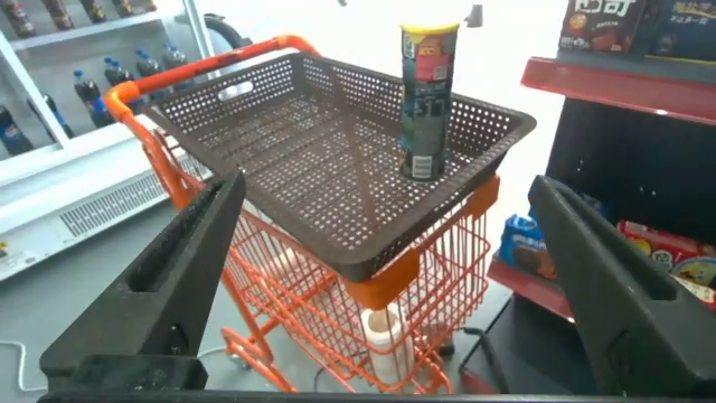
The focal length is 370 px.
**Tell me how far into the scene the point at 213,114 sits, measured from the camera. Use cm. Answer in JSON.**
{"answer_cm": 68.6}

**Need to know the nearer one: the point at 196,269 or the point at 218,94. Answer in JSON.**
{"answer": "point at 196,269"}

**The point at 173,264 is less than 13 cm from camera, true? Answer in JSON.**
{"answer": true}

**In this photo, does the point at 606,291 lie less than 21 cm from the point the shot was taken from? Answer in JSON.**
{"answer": true}

